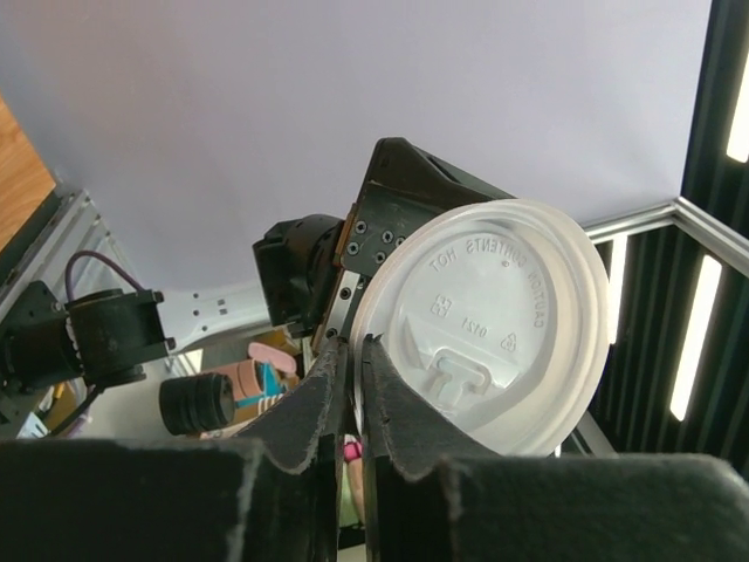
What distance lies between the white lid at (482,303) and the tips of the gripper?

Distance is 0.043m.

